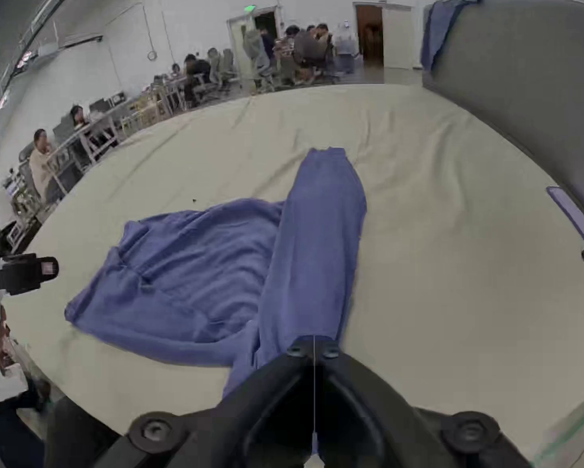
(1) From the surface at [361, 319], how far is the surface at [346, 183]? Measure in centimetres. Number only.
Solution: 21.8
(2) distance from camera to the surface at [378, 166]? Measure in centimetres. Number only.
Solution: 41.0
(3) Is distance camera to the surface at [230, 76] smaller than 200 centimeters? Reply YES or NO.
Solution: NO
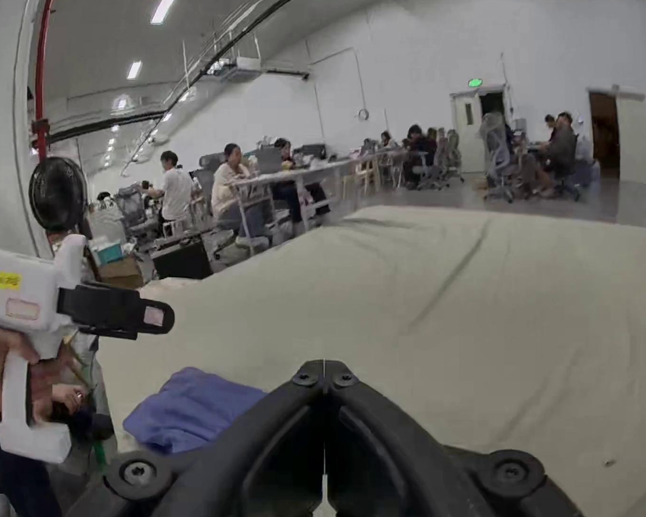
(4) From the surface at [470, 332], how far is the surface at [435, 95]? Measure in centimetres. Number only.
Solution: 725.9
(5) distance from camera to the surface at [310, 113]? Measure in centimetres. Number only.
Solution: 846.2
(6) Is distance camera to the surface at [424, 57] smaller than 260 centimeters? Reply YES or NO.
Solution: NO
